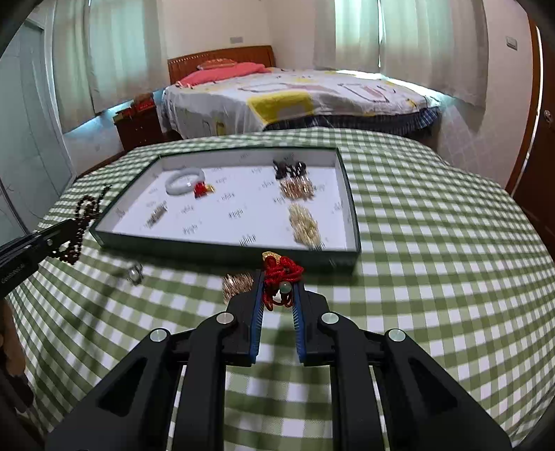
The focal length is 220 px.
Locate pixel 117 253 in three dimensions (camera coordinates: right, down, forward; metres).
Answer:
(-0.209, 0.037, 0.226)

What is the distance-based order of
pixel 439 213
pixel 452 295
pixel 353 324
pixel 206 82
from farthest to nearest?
1. pixel 206 82
2. pixel 439 213
3. pixel 452 295
4. pixel 353 324

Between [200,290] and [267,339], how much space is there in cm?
7.9

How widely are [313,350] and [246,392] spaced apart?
10.1 centimetres

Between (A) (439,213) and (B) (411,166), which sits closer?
(A) (439,213)

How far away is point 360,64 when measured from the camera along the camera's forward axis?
1.349 metres

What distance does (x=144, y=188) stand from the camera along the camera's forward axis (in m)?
0.328

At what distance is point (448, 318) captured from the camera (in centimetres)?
14.0

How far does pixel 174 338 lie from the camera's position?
0.224ft

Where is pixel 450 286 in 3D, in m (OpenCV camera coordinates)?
(0.177, 0.063, 0.163)

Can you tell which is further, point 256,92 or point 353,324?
point 256,92

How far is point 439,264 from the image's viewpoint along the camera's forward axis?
0.607ft

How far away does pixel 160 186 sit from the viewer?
0.335 m

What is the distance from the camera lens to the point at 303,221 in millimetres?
217

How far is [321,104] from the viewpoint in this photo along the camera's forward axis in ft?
2.079

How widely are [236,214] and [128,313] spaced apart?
6.75 inches

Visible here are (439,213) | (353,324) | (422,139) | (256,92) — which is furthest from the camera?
(422,139)

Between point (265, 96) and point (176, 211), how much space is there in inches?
18.40

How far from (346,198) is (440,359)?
0.648ft

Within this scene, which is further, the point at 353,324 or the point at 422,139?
the point at 422,139

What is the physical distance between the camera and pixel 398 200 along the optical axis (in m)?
0.269

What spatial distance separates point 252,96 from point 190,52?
219.2 centimetres

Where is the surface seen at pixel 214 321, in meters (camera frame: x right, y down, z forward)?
(-0.024, 0.037, 0.075)
